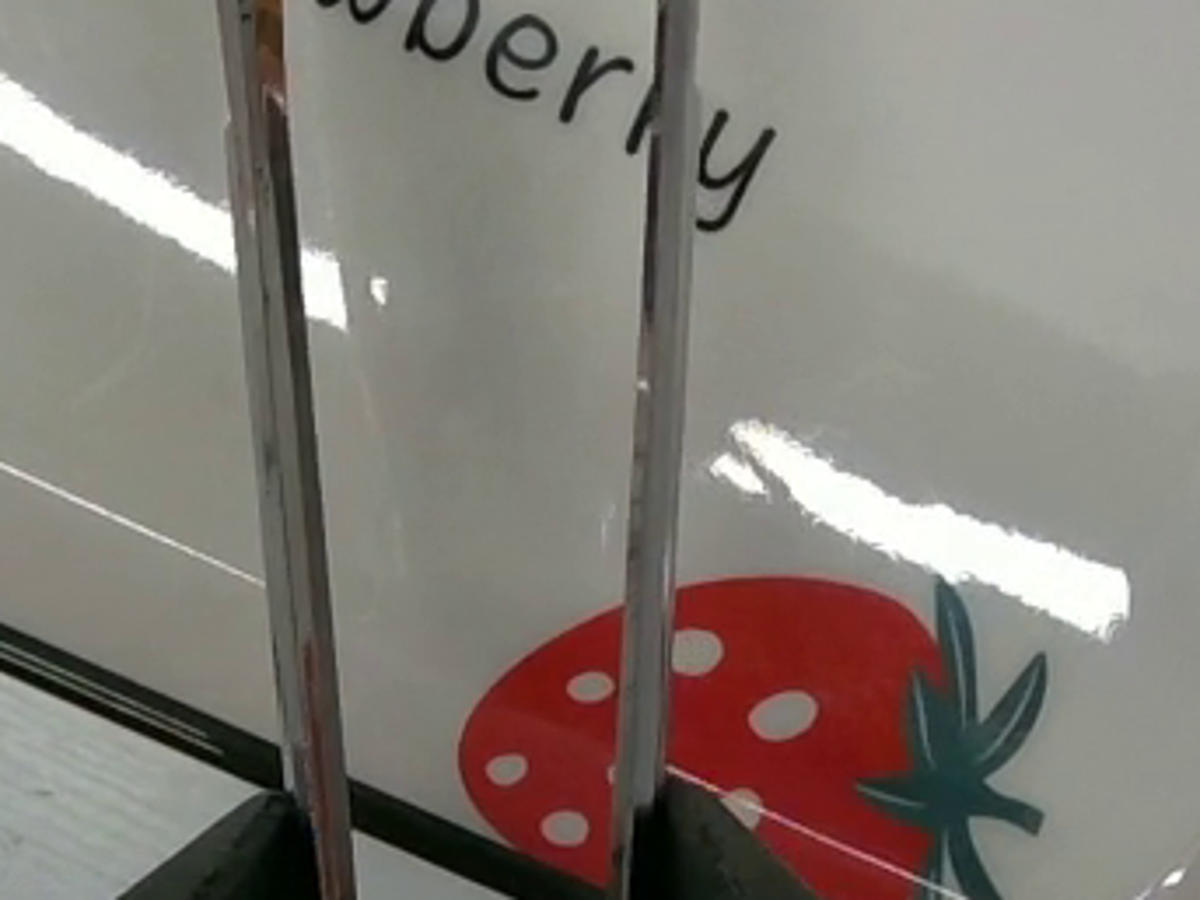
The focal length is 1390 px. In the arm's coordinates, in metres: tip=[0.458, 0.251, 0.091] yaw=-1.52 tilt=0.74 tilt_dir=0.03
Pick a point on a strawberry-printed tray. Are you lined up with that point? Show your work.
Strawberry-printed tray: at (1170, 295)
Going straight down, the gripper lands at: (486, 721)
Offset right in the image ≈ 0.095 m
Offset up in the image ≈ 0.060 m
Image right, in the arm's axes = (cos(yaw), sin(yaw)) = (cos(-1.52), sin(-1.52)) = (0.051, -0.999)
Image up, in the arm's axes = (-sin(yaw), cos(yaw)) = (0.999, 0.051)
Move = offset right × image right + offset up × image up = 0.095 × (0.051, -0.999) + 0.060 × (0.999, 0.051) = (0.065, -0.092) m
New position = tip + move = (0.458, 0.251) + (0.065, -0.092) = (0.523, 0.159) m
Distance to move = √(0.065² + (-0.092)²) = 0.113 m
Lined up (within 0.02 m)? 0.113 ≥ 0.02, so no
